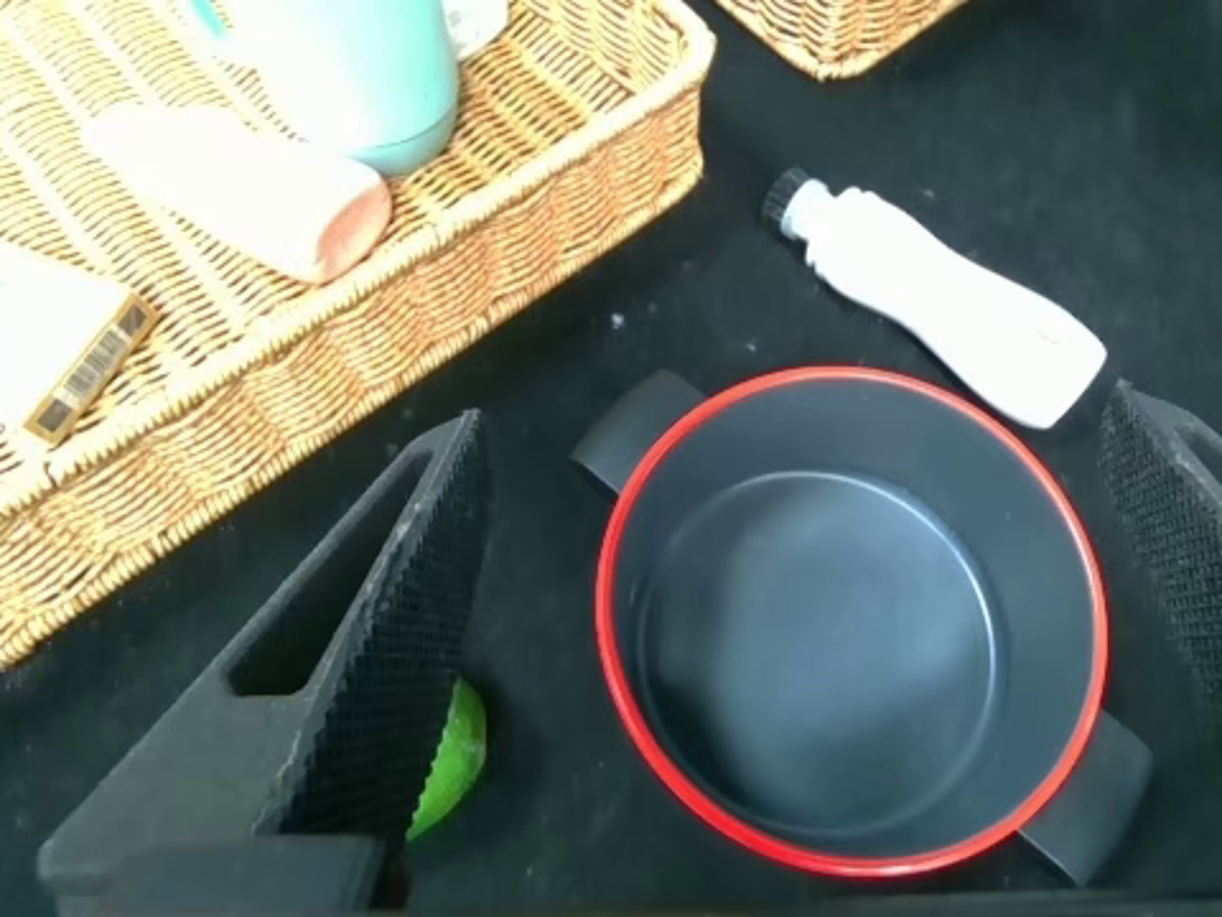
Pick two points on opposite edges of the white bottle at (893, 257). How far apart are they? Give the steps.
Real size ≈ 15.0 cm
Edges: (783, 175), (1079, 396)
Size in the image = √((1079 - 783)² + (396 - 175)²) = 369 px
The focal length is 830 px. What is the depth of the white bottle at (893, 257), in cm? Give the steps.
Distance = focal length · real size / size in the image = 830 · 15.0 / 369 = 33.7 cm
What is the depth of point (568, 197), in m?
0.316
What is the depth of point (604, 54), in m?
0.375
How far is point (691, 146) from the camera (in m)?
0.354
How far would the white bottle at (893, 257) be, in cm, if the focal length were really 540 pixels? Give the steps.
Distance = focal length · real size / size in the image = 540 · 15.0 / 369 = 22.0 cm
